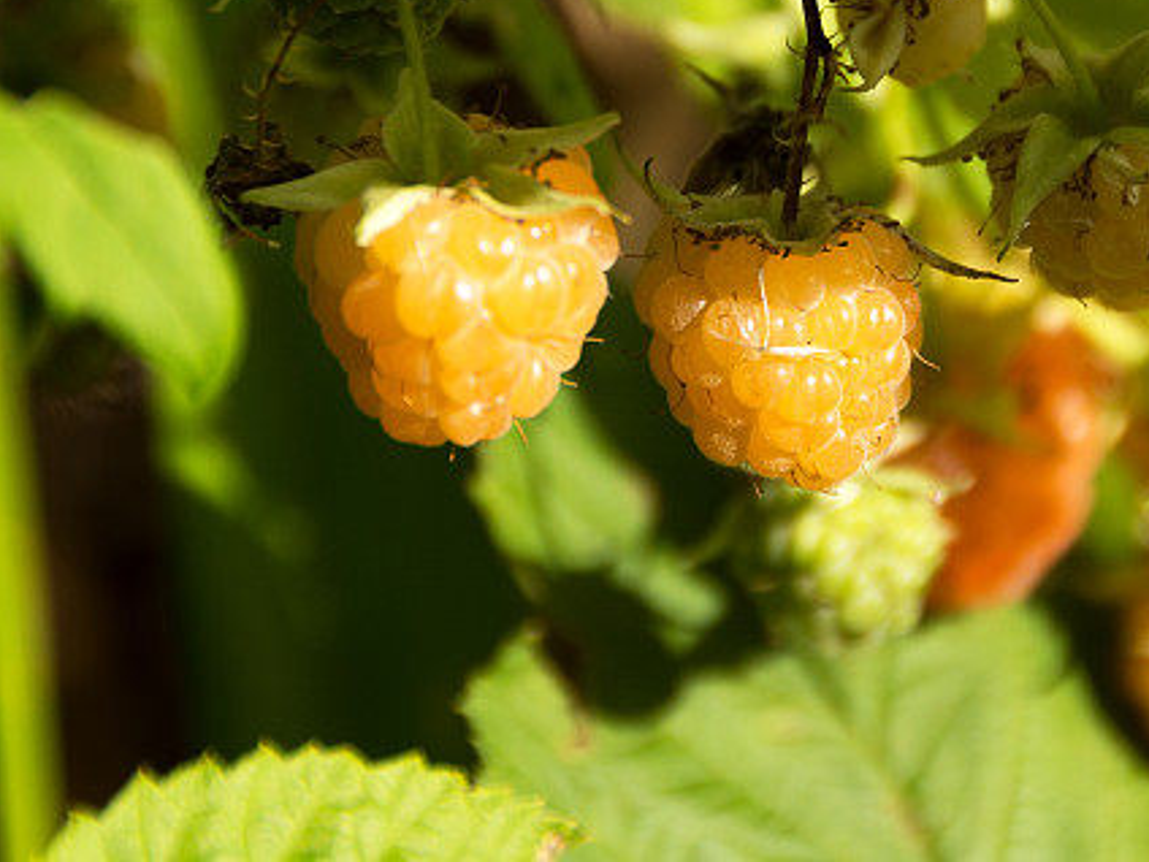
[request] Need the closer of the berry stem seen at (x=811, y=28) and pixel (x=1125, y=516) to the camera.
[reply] the berry stem seen at (x=811, y=28)
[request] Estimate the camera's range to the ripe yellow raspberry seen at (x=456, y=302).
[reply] 18.1 cm
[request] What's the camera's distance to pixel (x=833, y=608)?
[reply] 23.8 cm
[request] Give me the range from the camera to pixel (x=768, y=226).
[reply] 19.5 cm
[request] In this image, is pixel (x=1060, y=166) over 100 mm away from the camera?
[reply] yes
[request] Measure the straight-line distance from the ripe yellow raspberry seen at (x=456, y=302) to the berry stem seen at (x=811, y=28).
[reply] 2.8 cm
